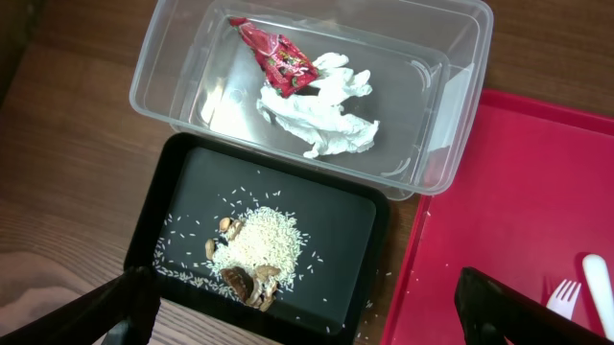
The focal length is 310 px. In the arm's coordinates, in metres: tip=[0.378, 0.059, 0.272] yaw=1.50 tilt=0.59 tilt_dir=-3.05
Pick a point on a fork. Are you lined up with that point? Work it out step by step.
Fork: pixel (561, 302)
Spot straight below the gripper: (331, 232)
Error right in the image ≈ 0.248 m
Error up in the image ≈ -0.072 m
Image right, in the arm's axes = (cos(yaw), sin(yaw)) = (cos(1.50), sin(1.50)) = (0.071, 0.997)
Image up, in the arm's axes = (-sin(yaw), cos(yaw)) = (-0.997, 0.071)
Move = error right · image right + error up · image up = 0.248 · (0.071, 0.997) + (-0.072) · (-0.997, 0.071) = (0.089, 0.242) m
New position = tip + move = (0.378, 0.059) + (0.089, 0.242) = (0.467, 0.301) m
Distance to move = √(0.089² + 0.242²) = 0.258 m
Lined up (within 0.02 m)? 0.258 ≥ 0.02, so no
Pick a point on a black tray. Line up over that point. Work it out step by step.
Black tray: pixel (205, 169)
Spot straight below the gripper: (331, 232)
Error right in the image ≈ -0.159 m
Error up in the image ≈ 0.075 m
Image right, in the arm's axes = (cos(yaw), sin(yaw)) = (cos(1.50), sin(1.50)) = (0.071, 0.997)
Image up, in the arm's axes = (-sin(yaw), cos(yaw)) = (-0.997, 0.071)
Move = error right · image right + error up · image up = -0.159 · (0.071, 0.997) + 0.075 · (-0.997, 0.071) = (-0.086, -0.153) m
New position = tip + move = (0.378, 0.059) + (-0.086, -0.153) = (0.292, -0.094) m
Distance to move = √((-0.086)² + (-0.153)²) = 0.176 m
Already lined up (within 0.02 m)? 0.176 ≥ 0.02, so no
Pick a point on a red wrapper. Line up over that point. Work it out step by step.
Red wrapper: pixel (291, 72)
Spot straight below the gripper: (331, 232)
Error right in the image ≈ -0.046 m
Error up in the image ≈ 0.183 m
Image right, in the arm's axes = (cos(yaw), sin(yaw)) = (cos(1.50), sin(1.50)) = (0.071, 0.997)
Image up, in the arm's axes = (-sin(yaw), cos(yaw)) = (-0.997, 0.071)
Move = error right · image right + error up · image up = -0.046 · (0.071, 0.997) + 0.183 · (-0.997, 0.071) = (-0.186, -0.033) m
New position = tip + move = (0.378, 0.059) + (-0.186, -0.033) = (0.192, 0.026) m
Distance to move = √((-0.186)² + (-0.033)²) = 0.189 m
Already lined up (within 0.02 m)? 0.189 ≥ 0.02, so no
